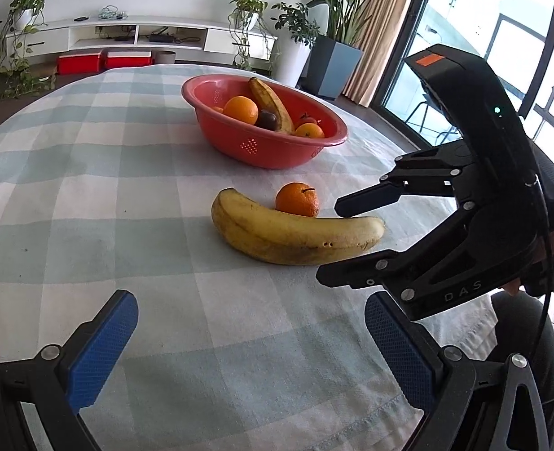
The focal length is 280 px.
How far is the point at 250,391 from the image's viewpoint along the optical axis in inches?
5.28

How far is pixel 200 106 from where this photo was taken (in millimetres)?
230

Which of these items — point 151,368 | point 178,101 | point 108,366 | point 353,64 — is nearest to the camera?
point 108,366

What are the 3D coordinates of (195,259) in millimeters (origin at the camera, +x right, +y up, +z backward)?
(-57, -24, -189)

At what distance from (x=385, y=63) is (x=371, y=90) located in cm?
32.0

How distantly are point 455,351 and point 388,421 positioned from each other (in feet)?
0.350

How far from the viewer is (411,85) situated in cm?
238.6

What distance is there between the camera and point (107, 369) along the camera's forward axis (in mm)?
73

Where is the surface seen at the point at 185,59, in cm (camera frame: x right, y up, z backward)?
(-72.7, 136.0, -189.7)

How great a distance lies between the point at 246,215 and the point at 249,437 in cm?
14.1

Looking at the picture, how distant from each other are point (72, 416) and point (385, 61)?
290.4 cm

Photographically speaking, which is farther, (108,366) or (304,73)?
(304,73)

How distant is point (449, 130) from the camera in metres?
2.207

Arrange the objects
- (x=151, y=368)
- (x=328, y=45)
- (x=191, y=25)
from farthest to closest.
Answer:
(x=328, y=45) → (x=191, y=25) → (x=151, y=368)

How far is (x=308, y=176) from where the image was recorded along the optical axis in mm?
309

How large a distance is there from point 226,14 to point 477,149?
7.640ft

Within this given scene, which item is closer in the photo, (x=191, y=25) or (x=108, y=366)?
(x=108, y=366)

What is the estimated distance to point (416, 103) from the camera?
7.918 feet

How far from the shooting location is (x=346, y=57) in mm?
1962

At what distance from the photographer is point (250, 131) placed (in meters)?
0.225

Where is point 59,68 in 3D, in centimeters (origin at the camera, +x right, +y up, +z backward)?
(-151.6, 111.2, -127.5)

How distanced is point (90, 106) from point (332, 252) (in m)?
0.350
